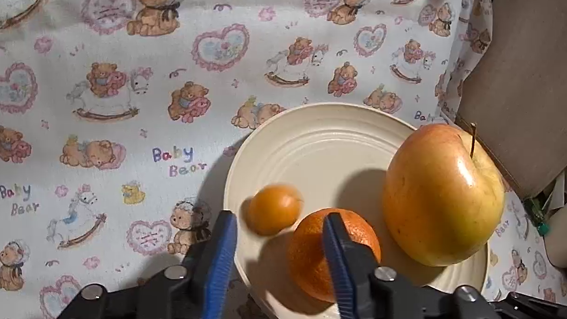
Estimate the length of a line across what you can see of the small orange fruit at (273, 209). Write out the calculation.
Actual size ≈ 3.6 cm
Endpoints: (251, 228), (297, 190)
Size in pixels = sqrt((297 - 251)^2 + (228 - 190)^2) = 60 px
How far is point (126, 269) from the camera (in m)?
0.139
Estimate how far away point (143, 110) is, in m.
0.170
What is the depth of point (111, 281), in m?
0.132
